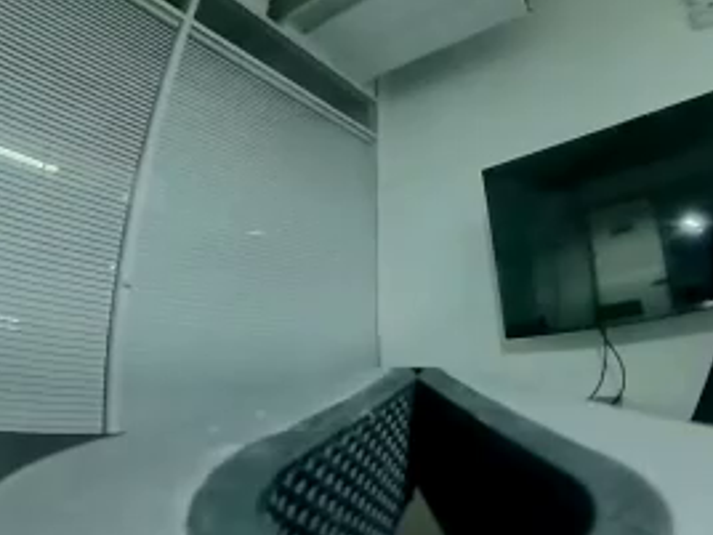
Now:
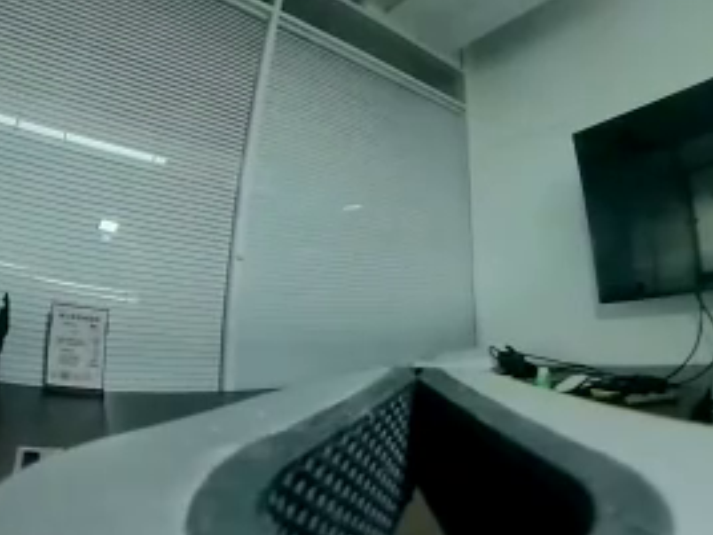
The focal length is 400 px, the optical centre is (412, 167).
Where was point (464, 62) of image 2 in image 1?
[378, 91]
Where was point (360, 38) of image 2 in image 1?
[274, 57]
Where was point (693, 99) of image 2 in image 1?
[599, 142]
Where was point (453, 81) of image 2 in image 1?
[366, 109]
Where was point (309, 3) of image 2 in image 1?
[225, 16]
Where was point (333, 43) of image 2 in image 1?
[245, 60]
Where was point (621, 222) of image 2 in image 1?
[524, 257]
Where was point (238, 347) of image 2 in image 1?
[122, 383]
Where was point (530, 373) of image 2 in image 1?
hidden
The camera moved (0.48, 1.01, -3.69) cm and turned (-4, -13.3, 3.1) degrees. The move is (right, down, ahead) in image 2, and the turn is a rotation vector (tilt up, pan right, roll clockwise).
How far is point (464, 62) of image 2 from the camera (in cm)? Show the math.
In image 1: (378, 91)
Lens distortion: small
Without the rotation = (378, 91) rotated by (4, 13.3, -3.1) degrees = (467, 60)
Shift in x = 467 - 464 = 3 px, too small to triangulate
Depth ≈ 265.5 cm
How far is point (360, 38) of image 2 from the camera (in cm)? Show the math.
In image 1: (274, 57)
Lens distortion: small
Without the rotation = (274, 57) rotated by (4, 13.3, -3.1) degrees = (364, 38)
Shift in x = 364 - 360 = 4 px, too small to triangulate
Depth ≈ 203.6 cm
